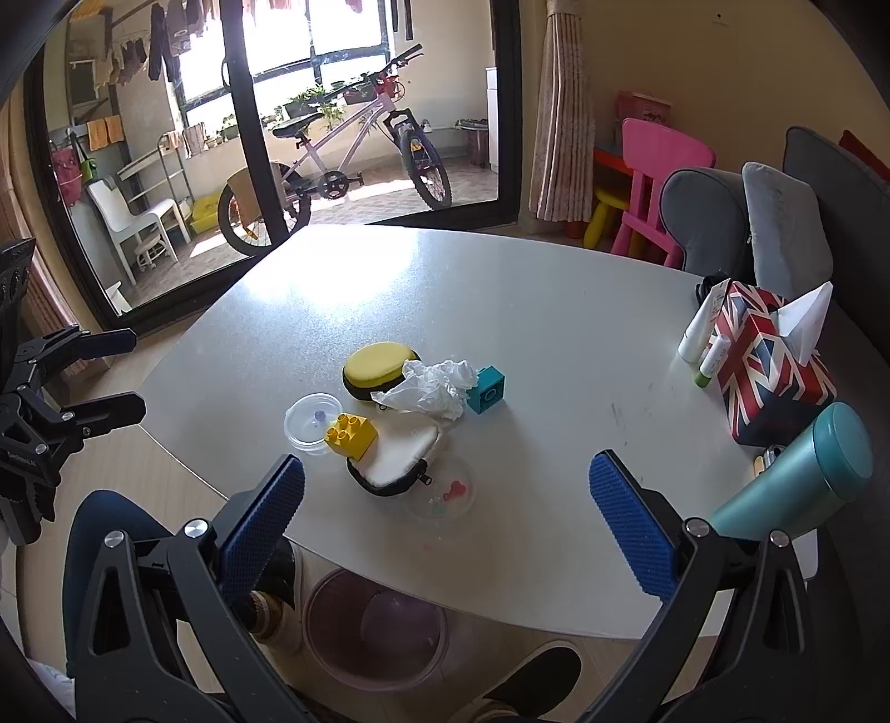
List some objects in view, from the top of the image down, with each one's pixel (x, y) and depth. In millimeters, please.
1. pink plastic chair: [653, 151]; 790 mm
2. bicycle: [426, 169]; 1584 mm
3. white tube: [695, 340]; 318 mm
4. white tube: [719, 351]; 275 mm
5. crumpled white tissue: [440, 389]; 276 mm
6. teal toy block: [489, 390]; 307 mm
7. clear plastic container: [306, 423]; 321 mm
8. yellow toy block: [351, 436]; 264 mm
9. clear plastic container: [450, 494]; 264 mm
10. pink trash bin: [367, 635]; 485 mm

